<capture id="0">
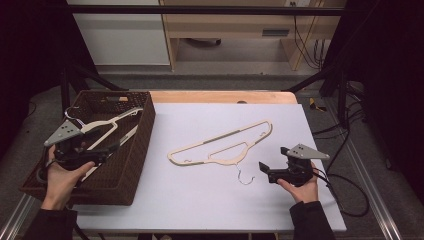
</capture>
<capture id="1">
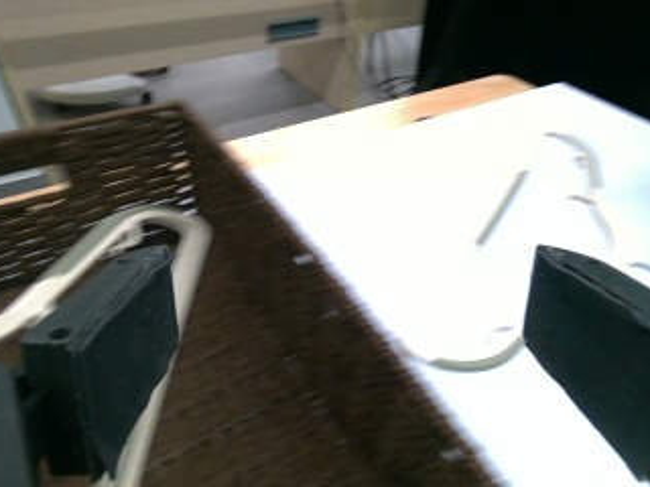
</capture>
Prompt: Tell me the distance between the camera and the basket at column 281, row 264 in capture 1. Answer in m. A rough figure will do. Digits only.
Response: 0.24

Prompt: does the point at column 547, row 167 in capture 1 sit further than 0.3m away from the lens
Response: yes

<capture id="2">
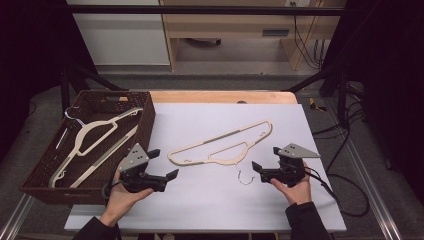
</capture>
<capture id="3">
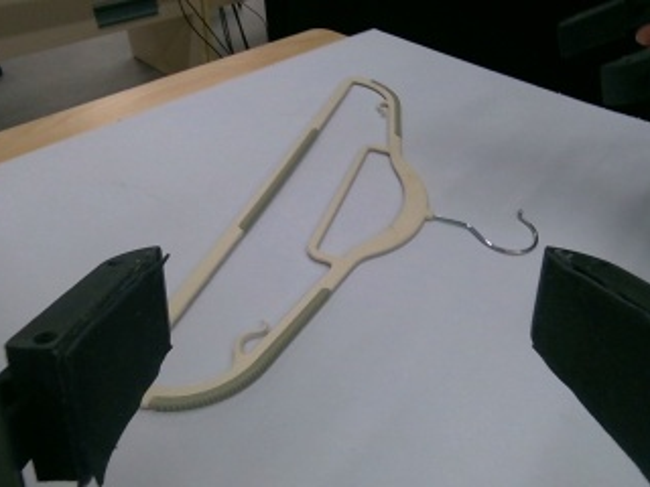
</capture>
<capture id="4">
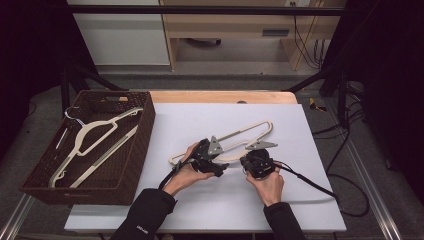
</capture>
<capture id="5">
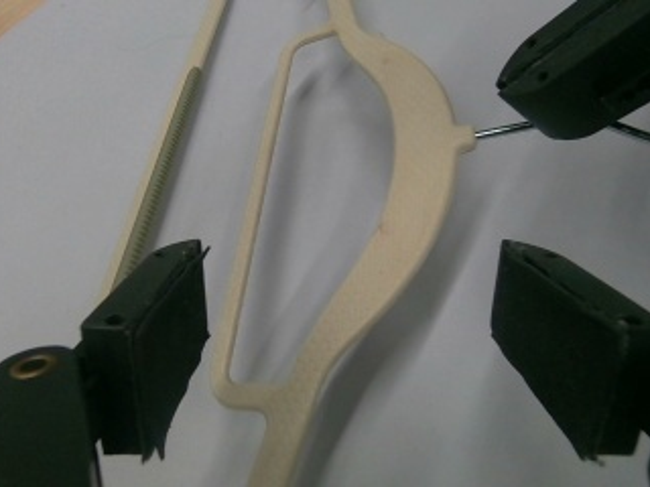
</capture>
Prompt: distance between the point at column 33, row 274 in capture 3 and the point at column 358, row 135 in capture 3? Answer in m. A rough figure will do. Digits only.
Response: 0.29

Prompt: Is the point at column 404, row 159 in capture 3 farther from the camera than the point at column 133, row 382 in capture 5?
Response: yes

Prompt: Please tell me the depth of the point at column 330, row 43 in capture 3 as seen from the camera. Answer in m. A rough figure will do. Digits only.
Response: 0.64

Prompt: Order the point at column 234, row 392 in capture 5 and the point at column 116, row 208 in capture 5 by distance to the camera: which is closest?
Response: point at column 234, row 392 in capture 5

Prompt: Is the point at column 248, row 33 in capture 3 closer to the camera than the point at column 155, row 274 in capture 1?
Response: no

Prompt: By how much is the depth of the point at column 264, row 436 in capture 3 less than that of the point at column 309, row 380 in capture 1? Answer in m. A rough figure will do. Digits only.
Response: 0.06

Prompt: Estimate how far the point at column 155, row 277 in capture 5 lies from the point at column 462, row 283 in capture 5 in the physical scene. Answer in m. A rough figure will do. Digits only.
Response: 0.11

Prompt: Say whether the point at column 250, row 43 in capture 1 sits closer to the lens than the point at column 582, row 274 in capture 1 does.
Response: no

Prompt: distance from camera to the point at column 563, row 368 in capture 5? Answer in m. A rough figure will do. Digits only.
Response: 0.08

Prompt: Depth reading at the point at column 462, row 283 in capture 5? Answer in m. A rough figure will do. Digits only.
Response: 0.15

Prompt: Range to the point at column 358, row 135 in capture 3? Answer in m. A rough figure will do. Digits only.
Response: 0.42

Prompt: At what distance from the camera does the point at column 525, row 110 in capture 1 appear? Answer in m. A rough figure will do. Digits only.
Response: 0.62

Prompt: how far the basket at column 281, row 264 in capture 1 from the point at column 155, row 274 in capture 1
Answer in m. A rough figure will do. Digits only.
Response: 0.15

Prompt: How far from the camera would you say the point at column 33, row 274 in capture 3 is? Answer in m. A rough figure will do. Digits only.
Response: 0.27

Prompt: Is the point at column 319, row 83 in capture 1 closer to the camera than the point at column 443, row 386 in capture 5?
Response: no

